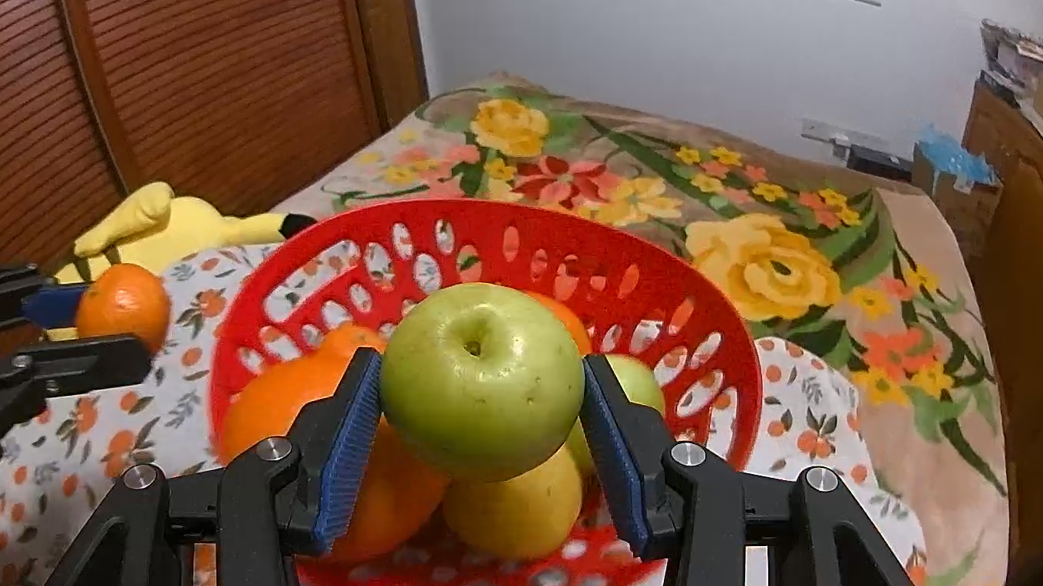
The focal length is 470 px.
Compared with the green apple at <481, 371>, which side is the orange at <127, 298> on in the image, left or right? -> left
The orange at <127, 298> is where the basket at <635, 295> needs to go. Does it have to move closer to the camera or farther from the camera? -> closer
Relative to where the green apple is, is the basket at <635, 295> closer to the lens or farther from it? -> farther
